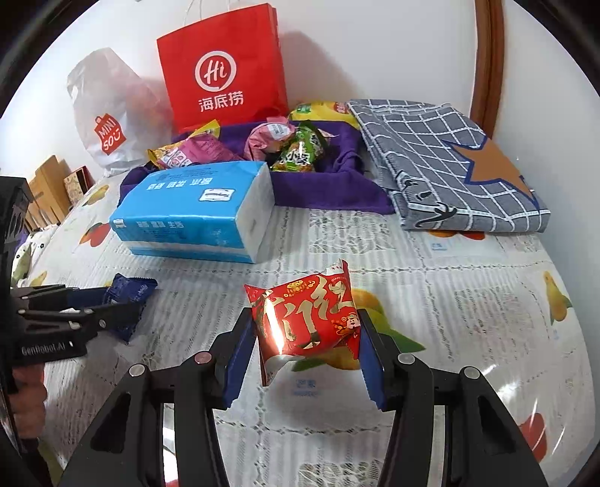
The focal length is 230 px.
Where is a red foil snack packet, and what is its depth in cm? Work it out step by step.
Position in the image: (307, 317)
Opposite edges: (257, 334), (355, 308)
Span in the image = sqrt((355 - 257)^2 + (334 - 308)^2) = 101 px
Physical span: about 4.7 cm
Depth = focal length * physical span / span in the image = 230 * 4.7 / 101 = 10.7 cm
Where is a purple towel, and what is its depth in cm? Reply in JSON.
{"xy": [340, 186], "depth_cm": 21.9}
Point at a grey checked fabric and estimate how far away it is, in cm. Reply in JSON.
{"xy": [422, 173], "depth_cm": 21.4}
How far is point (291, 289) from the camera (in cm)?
11.0
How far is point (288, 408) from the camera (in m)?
0.114
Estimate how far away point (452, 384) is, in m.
0.062
